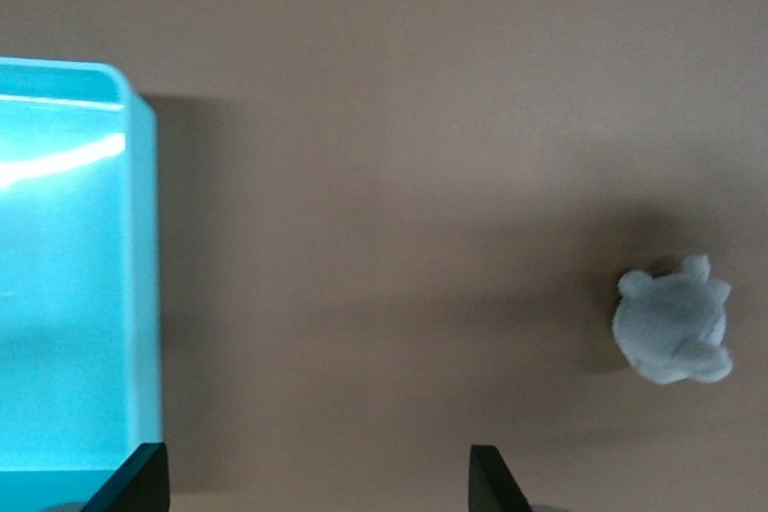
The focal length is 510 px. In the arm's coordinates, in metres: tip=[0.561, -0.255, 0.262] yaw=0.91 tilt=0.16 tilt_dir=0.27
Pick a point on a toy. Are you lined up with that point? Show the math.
Toy: at (673, 323)
Where the gripper would land: (295, 298)
Error right in the image ≈ 0.292 m
Error up in the image ≈ -0.019 m
Image right, in the arm's axes = (cos(yaw), sin(yaw)) = (cos(0.91), sin(0.91)) = (0.614, 0.790)
Image up, in the arm's axes = (-sin(yaw), cos(yaw)) = (-0.790, 0.614)
Move = error right × image right + error up × image up = 0.292 × (0.614, 0.790) + (-0.019) × (-0.790, 0.614) = (0.194, 0.219) m
New position = tip + move = (0.561, -0.255) + (0.194, 0.219) = (0.755, -0.036) m
Distance to move = √(0.194² + 0.219²) = 0.293 m
Lined up (within 0.02 m)? 0.293 ≥ 0.02, so no
